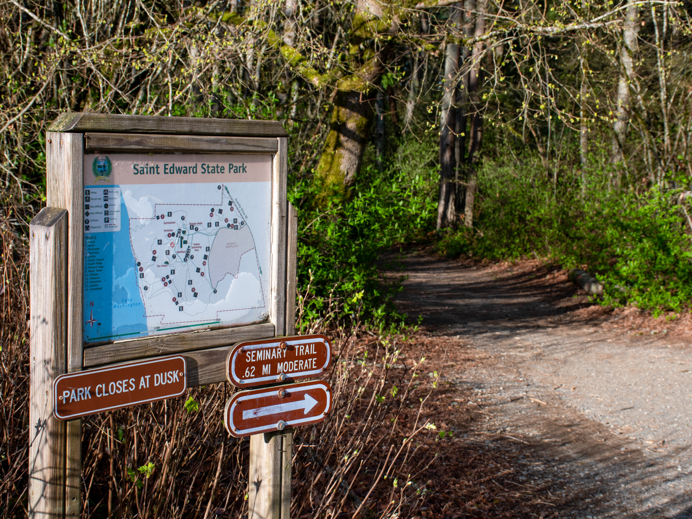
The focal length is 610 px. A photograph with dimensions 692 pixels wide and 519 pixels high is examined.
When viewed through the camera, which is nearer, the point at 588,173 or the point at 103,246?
the point at 103,246

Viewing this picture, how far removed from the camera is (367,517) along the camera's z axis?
10.9 ft

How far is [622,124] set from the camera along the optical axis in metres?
12.5

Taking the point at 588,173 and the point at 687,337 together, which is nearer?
the point at 687,337

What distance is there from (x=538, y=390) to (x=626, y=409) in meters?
0.89

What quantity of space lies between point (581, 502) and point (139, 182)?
349 centimetres

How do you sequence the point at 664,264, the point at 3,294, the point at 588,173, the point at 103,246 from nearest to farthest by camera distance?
the point at 103,246 → the point at 3,294 → the point at 664,264 → the point at 588,173

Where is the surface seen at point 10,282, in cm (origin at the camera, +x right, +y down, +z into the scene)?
(-182, 13, 335)

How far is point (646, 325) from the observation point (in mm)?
9226

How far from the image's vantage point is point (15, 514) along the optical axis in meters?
2.74

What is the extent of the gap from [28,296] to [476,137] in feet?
55.9

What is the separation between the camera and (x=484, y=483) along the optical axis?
416 cm

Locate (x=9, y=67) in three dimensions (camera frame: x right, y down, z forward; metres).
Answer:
(-3.70, -2.12, 6.81)

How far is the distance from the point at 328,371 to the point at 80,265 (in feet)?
9.36

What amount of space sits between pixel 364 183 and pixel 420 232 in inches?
538

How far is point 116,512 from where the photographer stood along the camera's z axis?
2403mm

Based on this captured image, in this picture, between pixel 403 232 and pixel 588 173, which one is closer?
pixel 403 232

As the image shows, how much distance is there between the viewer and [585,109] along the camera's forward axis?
1385 cm

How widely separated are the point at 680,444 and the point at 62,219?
16.7 ft

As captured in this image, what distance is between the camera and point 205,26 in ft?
22.1

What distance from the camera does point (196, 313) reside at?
6.76 feet

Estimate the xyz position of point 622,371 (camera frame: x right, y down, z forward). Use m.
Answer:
(3.22, 1.31, 7.13)

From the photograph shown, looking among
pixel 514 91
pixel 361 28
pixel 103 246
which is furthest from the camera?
pixel 514 91
